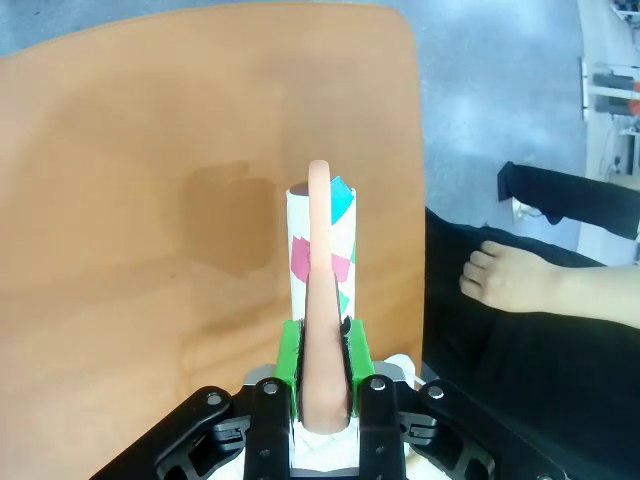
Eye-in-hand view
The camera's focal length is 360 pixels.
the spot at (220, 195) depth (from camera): 0.26 m.
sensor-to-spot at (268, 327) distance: 0.32 m.
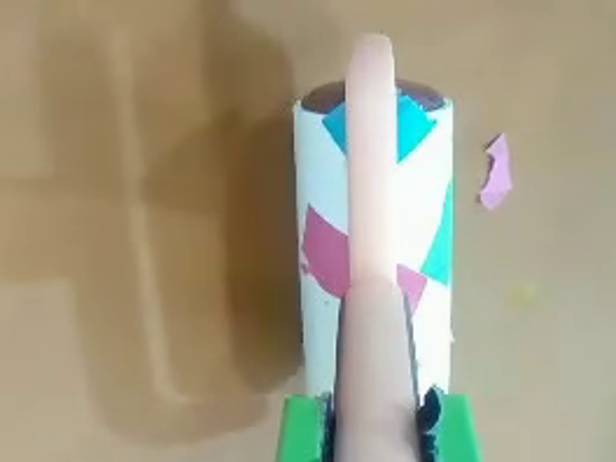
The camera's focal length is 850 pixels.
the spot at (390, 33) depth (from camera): 0.29 m.
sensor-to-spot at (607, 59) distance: 0.42 m.
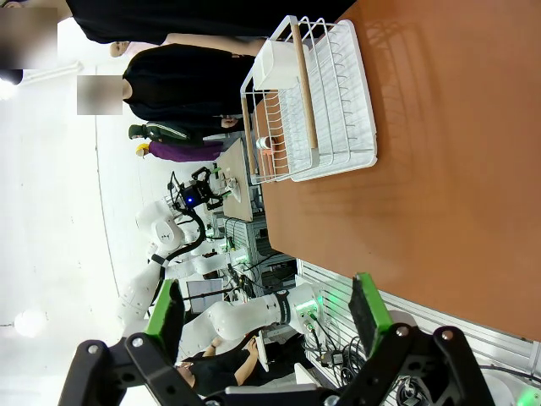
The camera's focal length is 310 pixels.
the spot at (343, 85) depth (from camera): 0.64 m.
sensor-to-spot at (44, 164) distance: 2.85 m.
